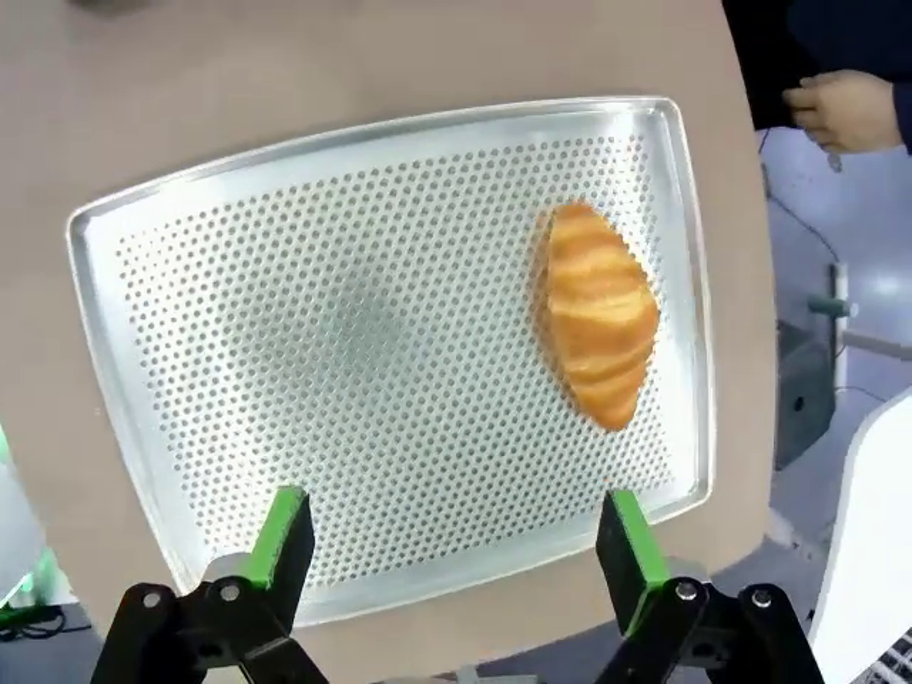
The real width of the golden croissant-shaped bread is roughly 64 millimetres.
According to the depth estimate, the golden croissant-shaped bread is 281 millimetres from the camera.
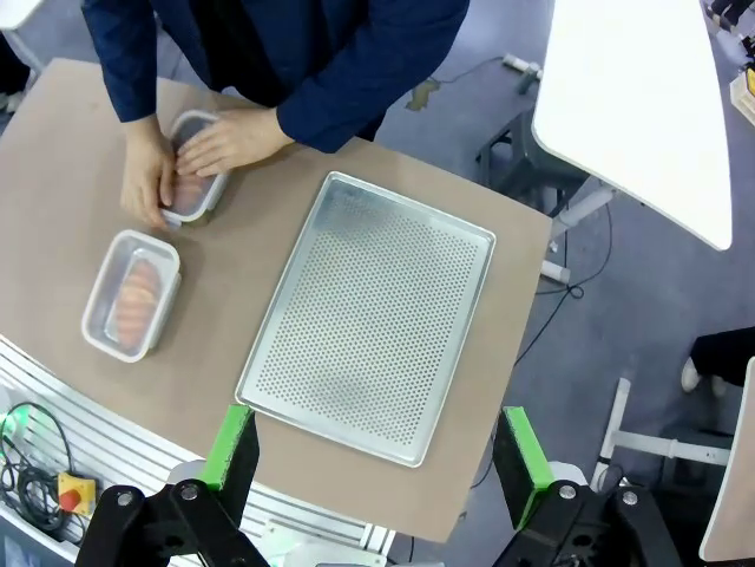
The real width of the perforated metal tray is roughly 308 millimetres.
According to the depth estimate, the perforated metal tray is 658 millimetres from the camera.
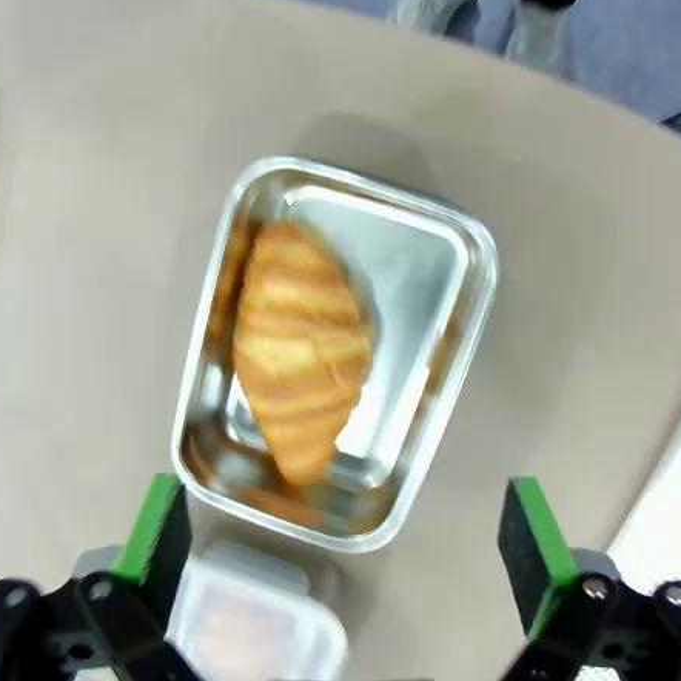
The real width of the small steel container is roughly 129 millimetres.
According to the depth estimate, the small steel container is 291 millimetres from the camera.
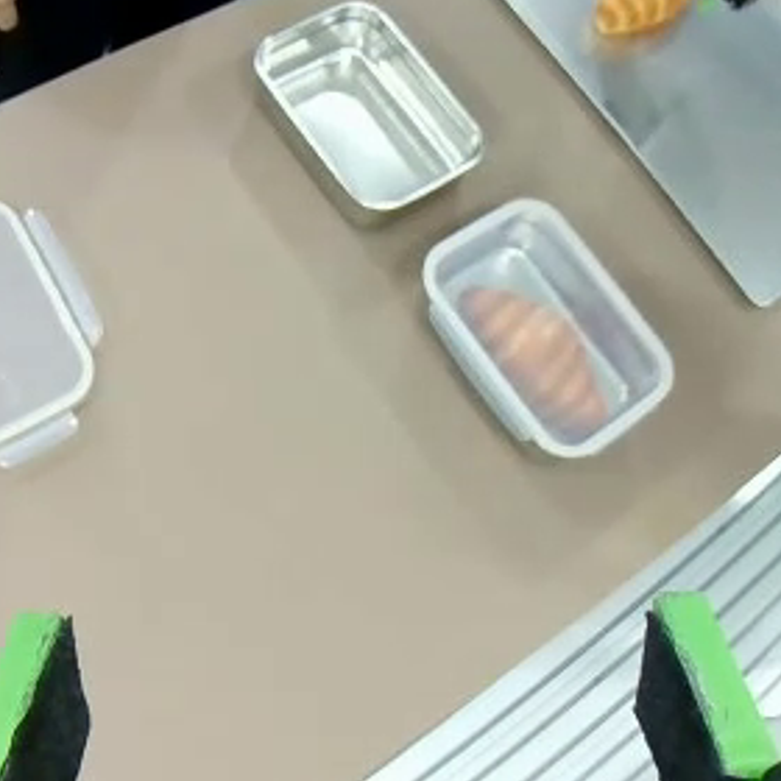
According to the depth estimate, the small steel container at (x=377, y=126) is 848 millimetres from the camera.
